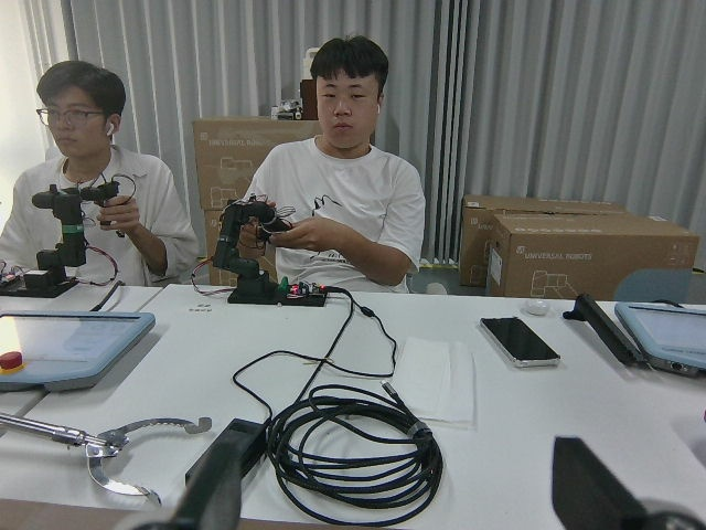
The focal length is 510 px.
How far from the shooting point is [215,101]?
3106mm

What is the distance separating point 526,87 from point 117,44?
8.015ft

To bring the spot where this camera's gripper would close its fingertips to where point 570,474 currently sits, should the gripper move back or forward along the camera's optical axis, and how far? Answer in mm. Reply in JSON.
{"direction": "back", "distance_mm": 28}

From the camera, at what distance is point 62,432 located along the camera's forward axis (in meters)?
0.61

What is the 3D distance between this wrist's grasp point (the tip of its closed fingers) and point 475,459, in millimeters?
513

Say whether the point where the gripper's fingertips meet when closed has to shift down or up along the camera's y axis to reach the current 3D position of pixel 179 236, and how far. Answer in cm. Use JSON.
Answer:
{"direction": "up", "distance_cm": 13.8}

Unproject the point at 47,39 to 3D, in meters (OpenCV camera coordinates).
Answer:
(-1.811, -1.330, 3.002)

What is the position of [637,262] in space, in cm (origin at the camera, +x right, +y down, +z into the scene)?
(136.4, -1.4, 248.2)

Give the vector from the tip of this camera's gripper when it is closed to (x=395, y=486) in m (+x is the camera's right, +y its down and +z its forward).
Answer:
(0.032, 0.185, 0.402)

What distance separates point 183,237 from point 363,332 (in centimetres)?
77.5

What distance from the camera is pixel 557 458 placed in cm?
14.1

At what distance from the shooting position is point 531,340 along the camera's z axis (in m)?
0.88

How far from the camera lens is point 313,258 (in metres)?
1.38

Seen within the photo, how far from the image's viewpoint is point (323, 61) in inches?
49.89

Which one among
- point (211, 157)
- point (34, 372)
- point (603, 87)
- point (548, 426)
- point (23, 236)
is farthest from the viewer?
point (603, 87)

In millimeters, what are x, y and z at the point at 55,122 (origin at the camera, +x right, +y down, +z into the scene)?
(-748, -357, 1276)

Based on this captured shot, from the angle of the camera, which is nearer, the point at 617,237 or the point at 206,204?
the point at 617,237

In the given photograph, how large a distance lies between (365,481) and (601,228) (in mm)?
2375

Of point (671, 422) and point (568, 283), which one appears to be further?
point (568, 283)

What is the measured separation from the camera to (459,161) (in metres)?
3.17

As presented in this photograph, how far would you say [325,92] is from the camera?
4.280ft

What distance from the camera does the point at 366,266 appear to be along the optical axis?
52.77 inches

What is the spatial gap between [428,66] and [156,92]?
1.65m

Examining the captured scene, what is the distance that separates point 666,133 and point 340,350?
3006mm

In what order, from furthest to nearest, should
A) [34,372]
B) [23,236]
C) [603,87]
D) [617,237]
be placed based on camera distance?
1. [603,87]
2. [617,237]
3. [23,236]
4. [34,372]

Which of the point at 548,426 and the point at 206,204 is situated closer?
the point at 548,426

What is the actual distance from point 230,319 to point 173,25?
2.65 meters
